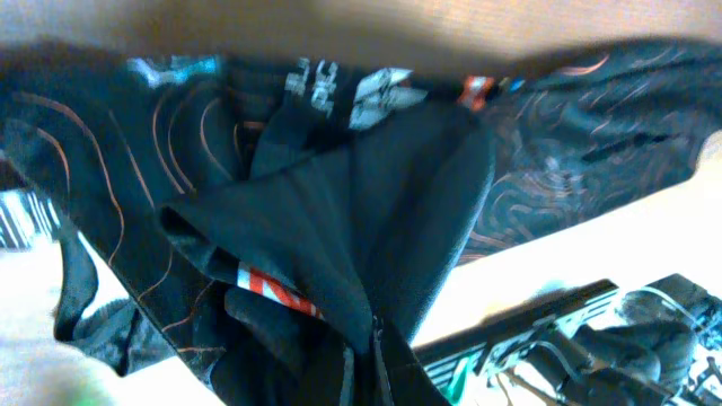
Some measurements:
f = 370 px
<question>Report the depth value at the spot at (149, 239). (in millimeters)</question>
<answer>171 millimeters</answer>
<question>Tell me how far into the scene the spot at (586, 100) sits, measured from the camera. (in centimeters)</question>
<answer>32.3 centimeters</answer>
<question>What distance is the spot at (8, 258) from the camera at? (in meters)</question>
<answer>0.175 meters</answer>
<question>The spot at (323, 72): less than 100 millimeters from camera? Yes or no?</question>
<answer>no</answer>
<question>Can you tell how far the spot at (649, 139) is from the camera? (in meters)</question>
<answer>0.413 meters</answer>
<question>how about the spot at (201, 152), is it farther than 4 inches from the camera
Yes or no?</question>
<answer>yes</answer>
